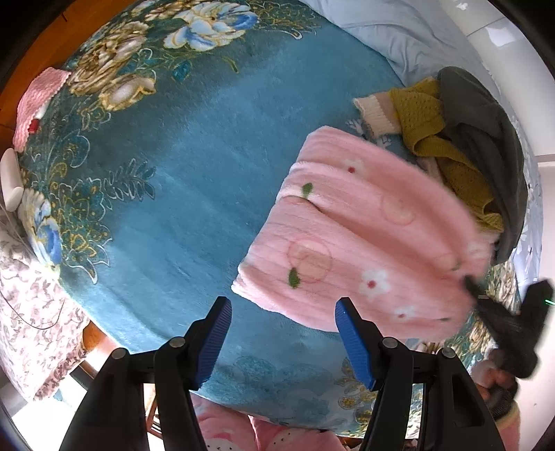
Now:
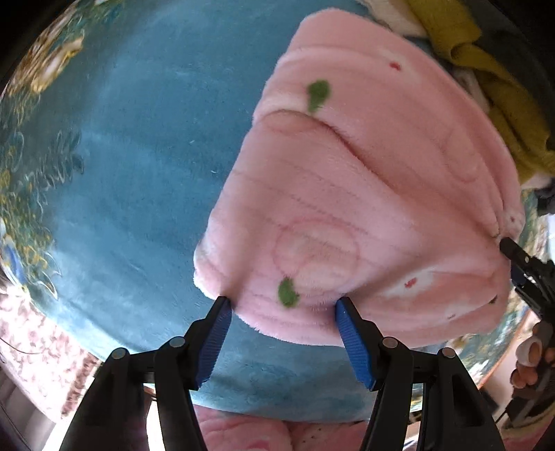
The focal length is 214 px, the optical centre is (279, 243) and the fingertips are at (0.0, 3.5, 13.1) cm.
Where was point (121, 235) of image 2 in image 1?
[177, 249]
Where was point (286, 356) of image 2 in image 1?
[273, 353]
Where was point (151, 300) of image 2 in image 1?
[187, 296]
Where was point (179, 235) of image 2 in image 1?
[221, 258]
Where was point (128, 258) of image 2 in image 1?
[178, 265]
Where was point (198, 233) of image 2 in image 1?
[233, 259]
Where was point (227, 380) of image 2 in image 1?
[225, 368]
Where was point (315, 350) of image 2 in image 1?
[293, 351]
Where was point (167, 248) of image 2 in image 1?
[210, 264]
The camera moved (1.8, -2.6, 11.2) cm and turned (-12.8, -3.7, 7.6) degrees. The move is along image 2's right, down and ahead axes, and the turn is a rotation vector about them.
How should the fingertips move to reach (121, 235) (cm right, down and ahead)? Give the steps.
In image 1: (177, 249)
Lens distortion: too large to triangulate
Depth ≈ 14.4 cm
Right of the camera ≈ -13.4 cm
Down from the camera ≈ -0.6 cm
Offset = (right, down, depth) - fingertips = (-13.4, -0.6, 14.4) - (0.0, 3.5, 13.1) = (-13.4, -4.1, 1.3) cm
Between the fingers? no
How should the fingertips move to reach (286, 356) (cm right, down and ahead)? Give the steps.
In image 1: (273, 353)
Lens distortion: large, but it mostly cancels out here
Without the rotation = (273, 353) rotated by (12.8, 3.7, -7.6) degrees = (297, 297)
Shift in y = 297 - 356 = -59 px
Pixels from centre = 297 - 243 = 54 px
Depth = (focal length * move down - pixels from centre * move ahead) / shift = (214 * (-2.6) - 54 * 11.2) / (-59) = (-556.4 - 604.8) / (-59) = -1161.2 / (-59) = 19.7 cm
Right of the camera ≈ 0.7 cm
Down from the camera ≈ 11.6 cm
Offset = (right, down, depth) - fingertips = (0.7, 11.6, 19.7) - (0.0, 3.5, 13.1) = (0.7, 8.1, 6.6) cm
Between the fingers? no
